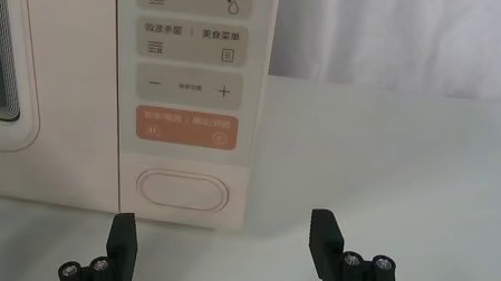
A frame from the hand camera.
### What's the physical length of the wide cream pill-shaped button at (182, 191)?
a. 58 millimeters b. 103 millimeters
a.

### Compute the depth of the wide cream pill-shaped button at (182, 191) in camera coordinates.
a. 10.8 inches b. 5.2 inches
a.

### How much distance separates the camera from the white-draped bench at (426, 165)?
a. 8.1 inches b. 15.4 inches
b.

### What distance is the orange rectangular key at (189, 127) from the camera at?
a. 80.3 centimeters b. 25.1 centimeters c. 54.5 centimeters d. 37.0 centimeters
b.

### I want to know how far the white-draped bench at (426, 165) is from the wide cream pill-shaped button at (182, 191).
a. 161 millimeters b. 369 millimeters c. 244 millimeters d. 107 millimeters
c.

